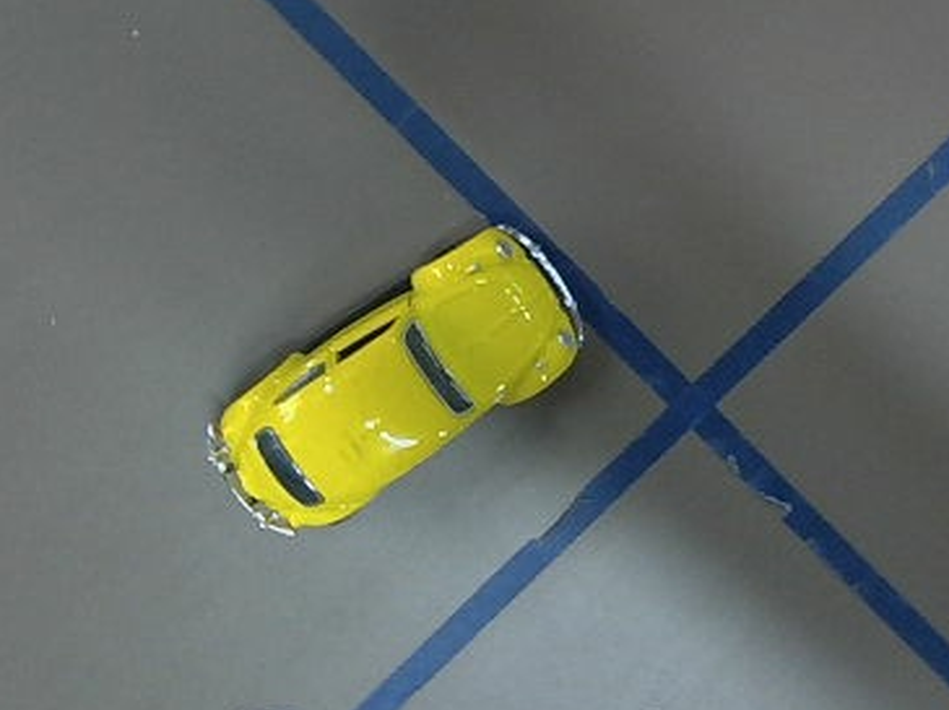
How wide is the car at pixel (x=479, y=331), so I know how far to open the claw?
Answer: 4.5 cm.
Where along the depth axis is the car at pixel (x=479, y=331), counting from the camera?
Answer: 33.1 cm.
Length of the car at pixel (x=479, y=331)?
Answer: 11.4 cm.
